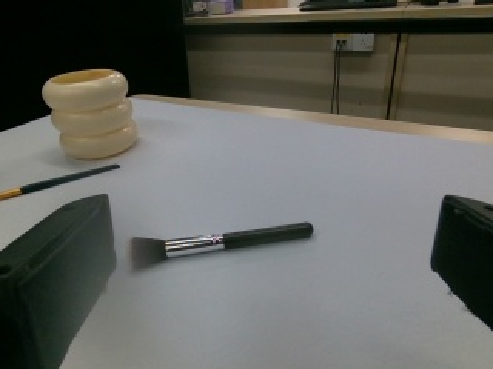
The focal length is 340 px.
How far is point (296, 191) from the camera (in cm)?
34.0
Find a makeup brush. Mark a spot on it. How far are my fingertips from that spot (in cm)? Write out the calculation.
Where the fingertips would meet: at (269, 203), depth ≈ 11.2 cm
Makeup brush: at (153, 249), depth ≈ 26.4 cm
Forward = object depth - fingertip depth = 26.4 - 11.2 = 15.2 cm
Right of the fingertips ≈ -7.9 cm
Down from the fingertips ≈ 4.6 cm
Distance = √(forward² + right² + down²) = √(15.2² + (-7.9)² + 4.6²) = 17.7 cm
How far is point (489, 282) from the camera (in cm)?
7.2
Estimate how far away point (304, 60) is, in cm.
153.0
